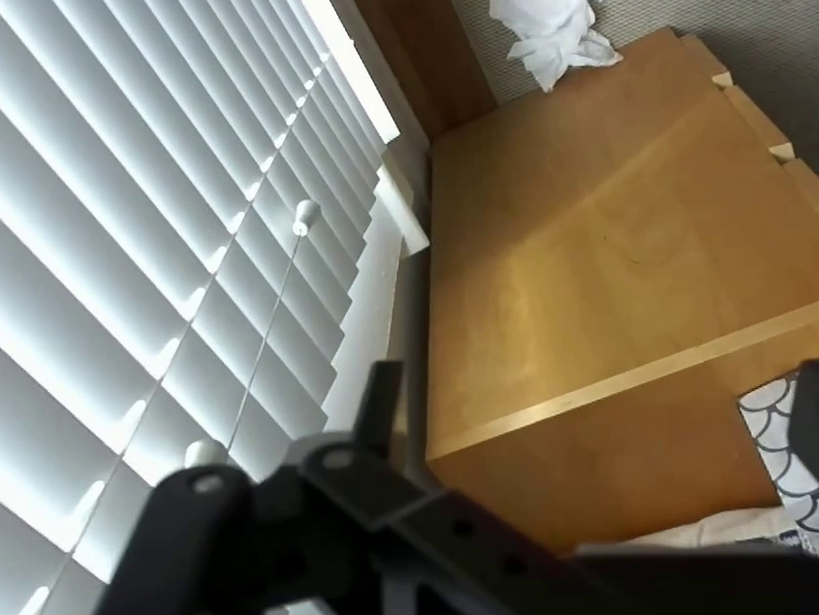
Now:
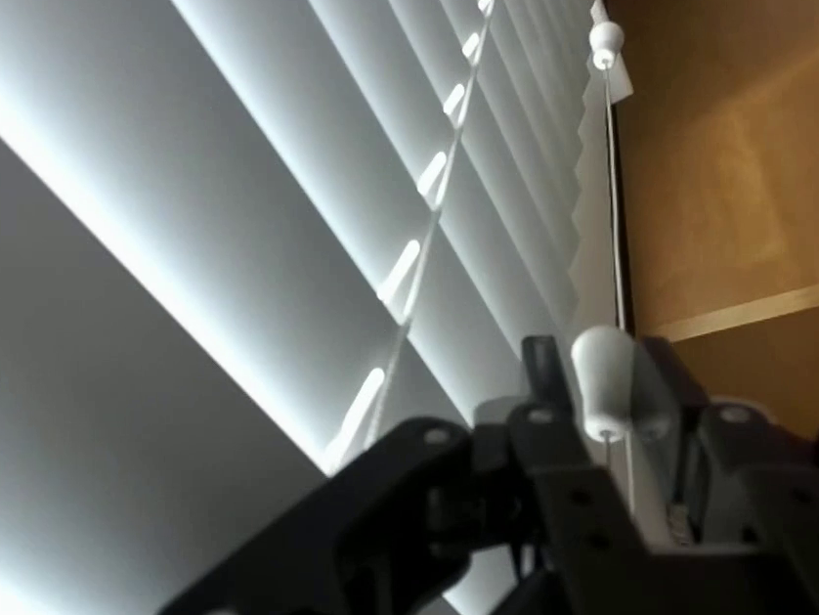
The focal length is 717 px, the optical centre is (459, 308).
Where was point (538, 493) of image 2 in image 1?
on the gripper
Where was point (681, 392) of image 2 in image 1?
on the gripper
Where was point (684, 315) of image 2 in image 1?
[462, 428]
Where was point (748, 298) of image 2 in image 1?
[508, 411]
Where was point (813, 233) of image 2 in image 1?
[557, 355]
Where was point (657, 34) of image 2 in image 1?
[466, 188]
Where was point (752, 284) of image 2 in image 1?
[511, 399]
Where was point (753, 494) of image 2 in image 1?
on the gripper
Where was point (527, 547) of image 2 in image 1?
on the gripper
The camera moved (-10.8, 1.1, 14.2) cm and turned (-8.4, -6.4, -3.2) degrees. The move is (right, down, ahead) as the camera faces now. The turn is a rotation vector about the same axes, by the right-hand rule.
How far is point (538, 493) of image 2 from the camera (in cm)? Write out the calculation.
In image 1: it moves with the camera, so can't triangulate
Depth by eye ≈ 9.8 cm
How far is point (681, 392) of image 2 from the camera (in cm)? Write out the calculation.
In image 1: it moves with the camera, so can't triangulate
Depth by eye ≈ 13.8 cm
